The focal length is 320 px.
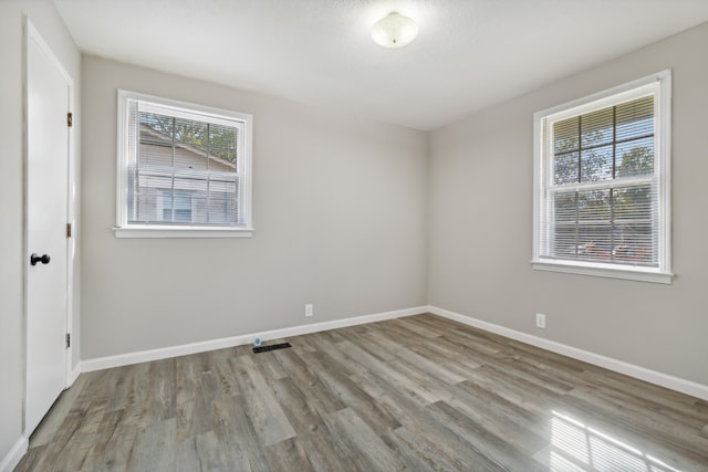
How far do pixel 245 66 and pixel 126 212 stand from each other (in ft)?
5.49

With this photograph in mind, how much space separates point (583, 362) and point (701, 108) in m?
2.17

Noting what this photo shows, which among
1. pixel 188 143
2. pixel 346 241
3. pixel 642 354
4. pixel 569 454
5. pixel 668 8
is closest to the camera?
pixel 569 454

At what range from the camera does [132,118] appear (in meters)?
2.82

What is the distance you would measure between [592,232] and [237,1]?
3400mm

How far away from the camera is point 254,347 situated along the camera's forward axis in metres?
3.17

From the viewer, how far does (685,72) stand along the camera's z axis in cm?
233

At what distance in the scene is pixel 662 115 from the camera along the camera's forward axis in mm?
2430

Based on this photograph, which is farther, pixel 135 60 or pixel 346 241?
pixel 346 241

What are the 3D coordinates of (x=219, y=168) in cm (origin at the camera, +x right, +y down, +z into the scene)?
(-137, -69, 321)

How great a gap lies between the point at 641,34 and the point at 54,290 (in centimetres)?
454

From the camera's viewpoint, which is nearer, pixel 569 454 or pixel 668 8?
pixel 569 454

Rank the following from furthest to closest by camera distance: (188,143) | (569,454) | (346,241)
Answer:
(346,241) > (188,143) > (569,454)

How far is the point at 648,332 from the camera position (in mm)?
2490

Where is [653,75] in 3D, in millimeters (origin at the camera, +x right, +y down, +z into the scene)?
(2340, -1254, 2467)

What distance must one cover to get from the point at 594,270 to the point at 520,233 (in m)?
0.79

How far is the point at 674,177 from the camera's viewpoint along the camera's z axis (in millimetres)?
2373

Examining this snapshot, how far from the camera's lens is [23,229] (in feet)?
5.47

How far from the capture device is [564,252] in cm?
311

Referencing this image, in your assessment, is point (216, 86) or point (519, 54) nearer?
point (519, 54)

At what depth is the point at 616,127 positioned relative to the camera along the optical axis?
8.93 ft

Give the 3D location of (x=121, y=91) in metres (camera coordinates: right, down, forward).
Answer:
(-2.02, -1.25, 2.73)

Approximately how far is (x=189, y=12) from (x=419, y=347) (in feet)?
11.0
